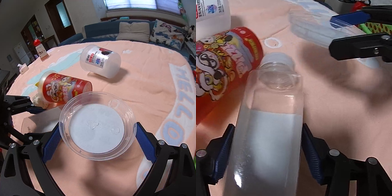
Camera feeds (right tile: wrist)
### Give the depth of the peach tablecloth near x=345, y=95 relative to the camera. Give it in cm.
17.6

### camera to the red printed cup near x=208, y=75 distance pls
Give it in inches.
3.6

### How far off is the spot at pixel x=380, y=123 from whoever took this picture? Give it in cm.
16.6

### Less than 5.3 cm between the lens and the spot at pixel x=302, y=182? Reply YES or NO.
NO.

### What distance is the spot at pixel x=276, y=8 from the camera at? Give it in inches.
10.3

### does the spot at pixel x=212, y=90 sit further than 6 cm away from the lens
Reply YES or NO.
YES.

